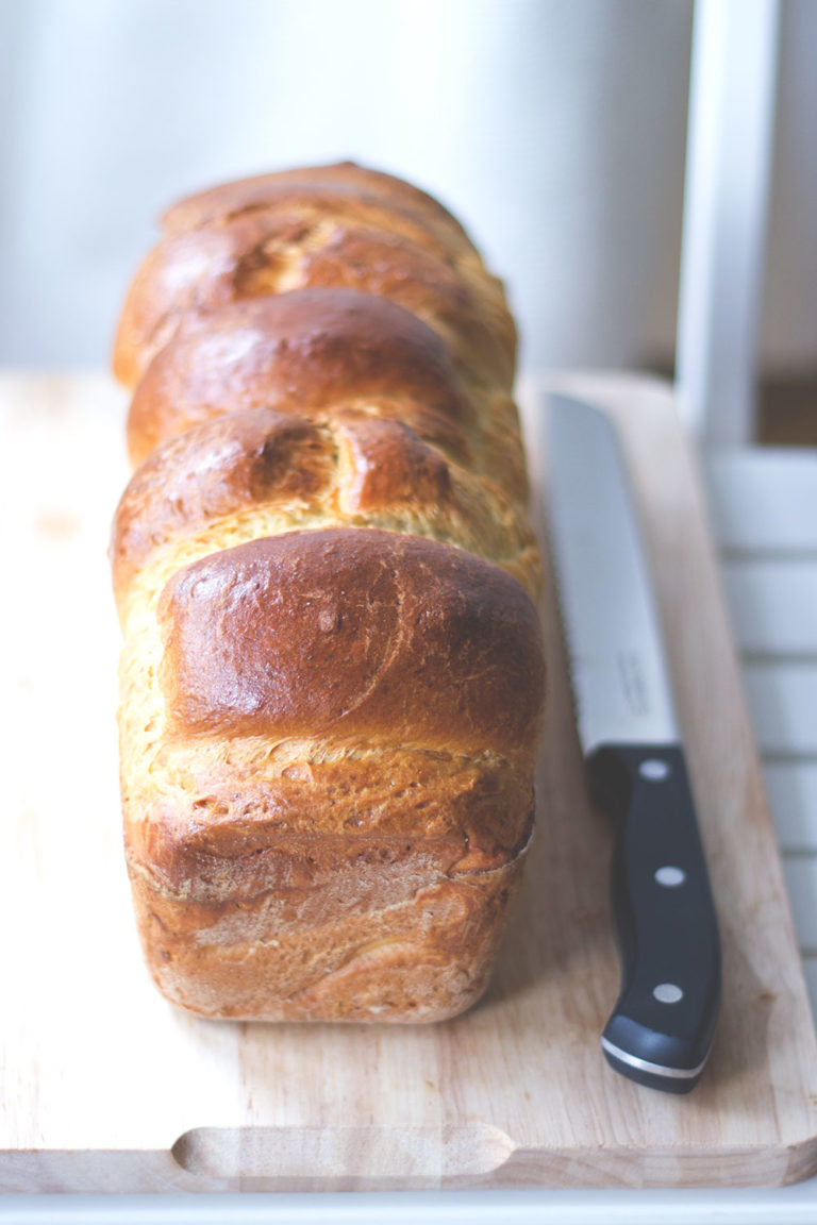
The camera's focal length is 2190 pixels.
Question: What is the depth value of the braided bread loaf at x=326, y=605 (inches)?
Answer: 23.7

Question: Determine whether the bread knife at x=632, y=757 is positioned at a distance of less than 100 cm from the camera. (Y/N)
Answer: Y

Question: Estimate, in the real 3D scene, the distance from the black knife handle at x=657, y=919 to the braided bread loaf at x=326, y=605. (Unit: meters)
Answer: 0.145

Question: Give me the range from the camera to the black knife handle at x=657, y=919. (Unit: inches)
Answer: 25.8

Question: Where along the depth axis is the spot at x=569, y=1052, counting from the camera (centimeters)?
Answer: 64.4

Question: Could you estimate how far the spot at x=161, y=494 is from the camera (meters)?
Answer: 0.666

